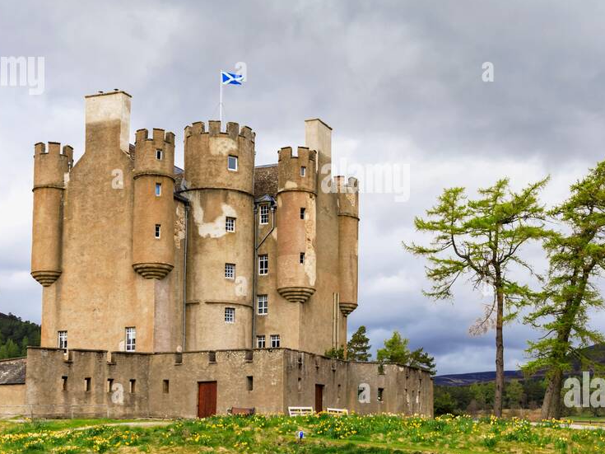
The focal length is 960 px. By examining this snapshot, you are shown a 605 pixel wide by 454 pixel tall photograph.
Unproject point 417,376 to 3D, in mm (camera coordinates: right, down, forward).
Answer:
(8088, 10519, 67086)

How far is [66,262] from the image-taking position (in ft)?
208

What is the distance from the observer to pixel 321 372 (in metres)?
57.5

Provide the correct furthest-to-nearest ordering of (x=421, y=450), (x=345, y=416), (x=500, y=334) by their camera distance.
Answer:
(x=500, y=334) → (x=345, y=416) → (x=421, y=450)

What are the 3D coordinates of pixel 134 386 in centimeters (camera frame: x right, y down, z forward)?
(-977, 932, 5691)

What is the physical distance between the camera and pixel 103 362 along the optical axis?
2191 inches

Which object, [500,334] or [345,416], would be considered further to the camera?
[500,334]

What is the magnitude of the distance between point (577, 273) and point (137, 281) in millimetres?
27179

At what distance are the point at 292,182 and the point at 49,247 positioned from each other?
16.3 m

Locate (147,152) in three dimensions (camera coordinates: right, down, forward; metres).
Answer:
(-9.77, -4.75, 61.55)

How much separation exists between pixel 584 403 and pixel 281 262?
79.4 ft

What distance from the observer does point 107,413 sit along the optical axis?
180 feet

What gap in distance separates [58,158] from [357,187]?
69.4 feet

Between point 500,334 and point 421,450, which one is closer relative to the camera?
point 421,450

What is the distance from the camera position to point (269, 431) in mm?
37298

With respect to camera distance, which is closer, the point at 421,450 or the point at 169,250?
the point at 421,450

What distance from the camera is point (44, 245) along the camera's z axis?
63.7 metres

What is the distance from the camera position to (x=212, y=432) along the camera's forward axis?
37253mm

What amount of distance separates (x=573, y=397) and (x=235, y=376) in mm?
24204

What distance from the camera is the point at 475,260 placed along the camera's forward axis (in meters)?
56.9

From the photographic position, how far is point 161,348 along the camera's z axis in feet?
199

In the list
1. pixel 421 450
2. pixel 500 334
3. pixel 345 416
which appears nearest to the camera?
pixel 421 450

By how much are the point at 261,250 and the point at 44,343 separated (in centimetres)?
1514
